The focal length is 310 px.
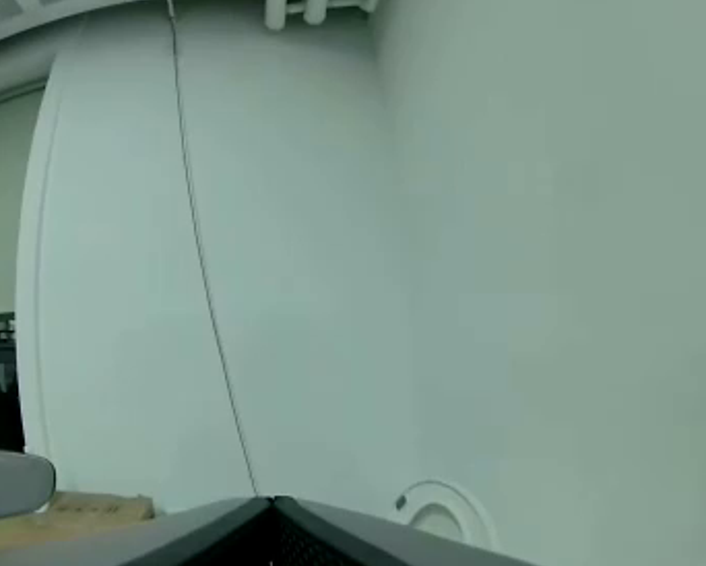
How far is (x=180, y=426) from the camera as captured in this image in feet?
2.995

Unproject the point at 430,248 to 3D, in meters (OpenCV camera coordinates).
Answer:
(0.276, -0.123, 1.160)

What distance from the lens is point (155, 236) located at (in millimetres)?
1018

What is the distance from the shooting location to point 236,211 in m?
1.125

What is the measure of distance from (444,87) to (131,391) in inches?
59.29

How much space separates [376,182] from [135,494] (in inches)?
61.48

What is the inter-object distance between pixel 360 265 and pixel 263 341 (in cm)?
46.5

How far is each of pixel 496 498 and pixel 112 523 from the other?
1.132 metres

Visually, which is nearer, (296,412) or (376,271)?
(296,412)

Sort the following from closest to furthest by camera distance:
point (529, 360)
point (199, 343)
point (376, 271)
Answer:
1. point (529, 360)
2. point (199, 343)
3. point (376, 271)

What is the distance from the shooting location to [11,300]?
91.1 cm

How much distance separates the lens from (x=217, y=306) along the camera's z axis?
1.039m

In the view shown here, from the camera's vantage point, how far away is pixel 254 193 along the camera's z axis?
3.805 ft

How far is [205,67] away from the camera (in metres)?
1.214

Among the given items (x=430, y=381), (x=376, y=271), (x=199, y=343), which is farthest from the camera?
(x=376, y=271)

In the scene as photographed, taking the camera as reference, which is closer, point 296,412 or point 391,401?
point 296,412

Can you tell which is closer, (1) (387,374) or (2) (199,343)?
(2) (199,343)

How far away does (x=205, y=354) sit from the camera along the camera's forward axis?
99.3 centimetres

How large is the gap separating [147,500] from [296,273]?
3.214 feet

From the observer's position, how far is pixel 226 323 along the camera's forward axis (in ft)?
3.399

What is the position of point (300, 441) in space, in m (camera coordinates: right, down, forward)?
(-0.175, 0.569, 1.029)

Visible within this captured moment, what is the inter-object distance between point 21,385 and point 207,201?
1.038 metres

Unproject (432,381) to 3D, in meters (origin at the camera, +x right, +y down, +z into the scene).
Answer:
(0.295, 0.341, 1.106)
